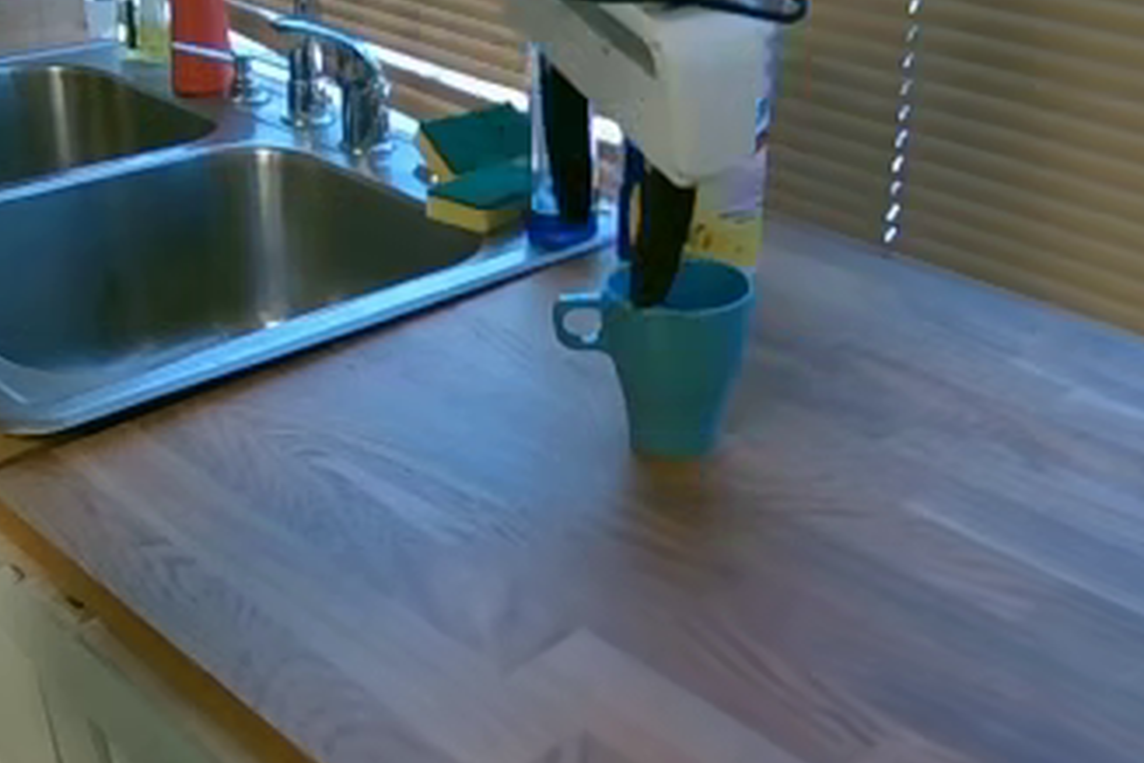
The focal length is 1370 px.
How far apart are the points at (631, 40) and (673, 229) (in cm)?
9.6
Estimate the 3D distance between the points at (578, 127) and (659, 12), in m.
0.166
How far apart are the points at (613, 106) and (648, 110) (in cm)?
3.5
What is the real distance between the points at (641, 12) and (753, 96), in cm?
5.8
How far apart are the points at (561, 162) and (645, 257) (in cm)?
9.3
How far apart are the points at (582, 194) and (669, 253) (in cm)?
9.4
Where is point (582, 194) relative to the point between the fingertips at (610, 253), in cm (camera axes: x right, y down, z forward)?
-1.5, -3.5, 1.8
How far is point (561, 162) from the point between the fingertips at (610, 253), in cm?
5.4
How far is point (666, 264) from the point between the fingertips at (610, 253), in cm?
5.7
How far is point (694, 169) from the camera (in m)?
0.582
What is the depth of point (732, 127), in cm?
57.7
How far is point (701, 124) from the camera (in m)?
0.569
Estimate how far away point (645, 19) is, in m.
0.556
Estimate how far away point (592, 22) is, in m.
0.620
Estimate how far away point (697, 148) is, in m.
0.575
